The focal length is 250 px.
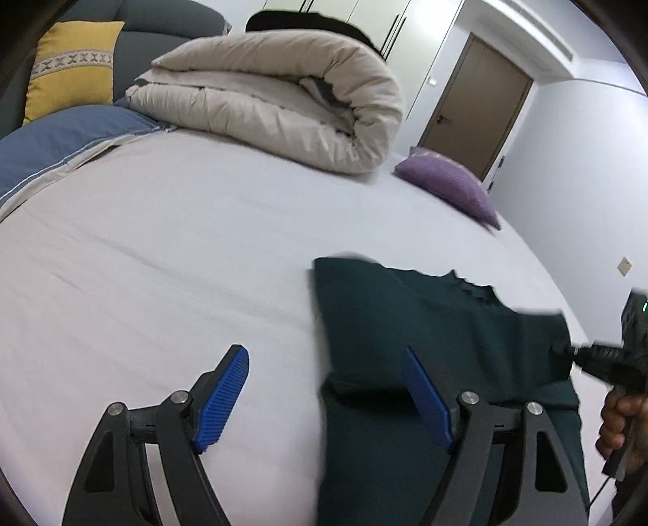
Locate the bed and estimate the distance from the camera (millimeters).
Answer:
[170,259], 219 millimeters

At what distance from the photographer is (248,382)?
0.163 meters

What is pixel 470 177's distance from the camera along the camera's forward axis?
2.395 ft

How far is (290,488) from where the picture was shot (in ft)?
0.381

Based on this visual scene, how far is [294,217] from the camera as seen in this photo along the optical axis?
1.135 ft

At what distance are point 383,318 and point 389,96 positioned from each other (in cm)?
49.2

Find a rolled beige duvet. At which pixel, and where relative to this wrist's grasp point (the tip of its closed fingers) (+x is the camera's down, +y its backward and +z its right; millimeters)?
(275, 101), offset (-479, -362, -121)

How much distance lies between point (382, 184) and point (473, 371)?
0.530 meters

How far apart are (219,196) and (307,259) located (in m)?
0.175

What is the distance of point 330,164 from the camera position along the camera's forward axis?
20.52 inches

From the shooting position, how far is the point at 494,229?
30.22 inches

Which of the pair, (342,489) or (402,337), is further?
(402,337)

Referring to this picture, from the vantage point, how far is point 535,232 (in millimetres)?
1467

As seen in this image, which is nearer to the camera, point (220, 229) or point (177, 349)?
point (177, 349)

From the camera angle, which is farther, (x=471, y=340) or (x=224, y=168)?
(x=224, y=168)

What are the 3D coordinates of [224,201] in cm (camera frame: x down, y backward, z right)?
(-11.2, -32.3, -14.3)

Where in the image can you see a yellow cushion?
(69,69)

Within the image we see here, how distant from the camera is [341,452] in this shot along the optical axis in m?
0.139

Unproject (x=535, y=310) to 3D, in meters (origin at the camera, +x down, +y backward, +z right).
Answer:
(0.072, -0.420, 0.492)

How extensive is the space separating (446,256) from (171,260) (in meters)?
0.444

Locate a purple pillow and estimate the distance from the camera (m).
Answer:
[449,190], 0.708 m
